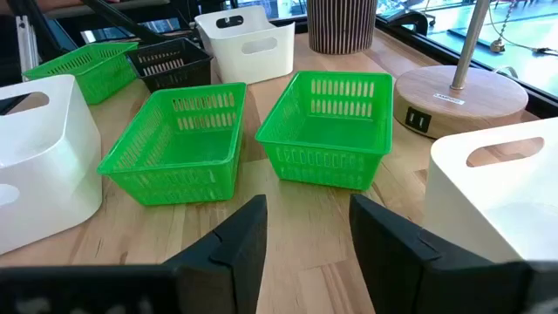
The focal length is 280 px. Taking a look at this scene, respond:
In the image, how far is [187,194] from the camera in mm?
256

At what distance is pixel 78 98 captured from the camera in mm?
316

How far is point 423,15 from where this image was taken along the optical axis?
0.59 meters

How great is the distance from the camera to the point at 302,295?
0.20 m

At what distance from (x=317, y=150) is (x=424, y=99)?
6.69 inches

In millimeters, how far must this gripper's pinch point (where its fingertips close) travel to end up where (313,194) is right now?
160

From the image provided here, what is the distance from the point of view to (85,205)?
0.26 m

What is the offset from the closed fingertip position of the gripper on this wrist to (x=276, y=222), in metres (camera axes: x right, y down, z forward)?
(-0.016, 0.037, 0.135)

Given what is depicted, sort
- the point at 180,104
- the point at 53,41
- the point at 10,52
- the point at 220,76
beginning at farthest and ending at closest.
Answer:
the point at 10,52, the point at 53,41, the point at 220,76, the point at 180,104

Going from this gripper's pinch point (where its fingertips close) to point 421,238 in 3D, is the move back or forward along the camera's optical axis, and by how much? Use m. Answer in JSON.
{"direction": "back", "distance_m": 0.039}

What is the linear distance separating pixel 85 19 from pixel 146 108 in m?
0.81

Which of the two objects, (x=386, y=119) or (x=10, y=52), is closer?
(x=386, y=119)

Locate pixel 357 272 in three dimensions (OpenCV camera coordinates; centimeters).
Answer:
(5.4, 8.3, 20.4)

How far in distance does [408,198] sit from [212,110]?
24.4 cm

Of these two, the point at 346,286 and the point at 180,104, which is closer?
the point at 346,286

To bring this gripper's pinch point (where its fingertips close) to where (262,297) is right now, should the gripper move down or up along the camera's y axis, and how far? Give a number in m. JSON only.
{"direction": "down", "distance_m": 0.078}

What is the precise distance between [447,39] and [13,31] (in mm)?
895

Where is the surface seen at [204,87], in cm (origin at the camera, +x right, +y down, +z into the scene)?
(-9.5, -8.5, 34.1)

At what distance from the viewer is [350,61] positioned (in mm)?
510

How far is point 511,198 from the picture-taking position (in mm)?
234

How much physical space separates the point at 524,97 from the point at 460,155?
19.3cm

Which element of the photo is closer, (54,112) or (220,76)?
(54,112)

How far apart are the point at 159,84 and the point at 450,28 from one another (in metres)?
0.57

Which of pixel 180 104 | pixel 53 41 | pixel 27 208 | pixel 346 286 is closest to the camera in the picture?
pixel 346 286

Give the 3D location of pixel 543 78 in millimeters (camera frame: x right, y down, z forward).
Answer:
(340, -103, 366)

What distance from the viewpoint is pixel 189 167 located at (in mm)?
226

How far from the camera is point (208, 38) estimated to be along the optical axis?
0.43 meters
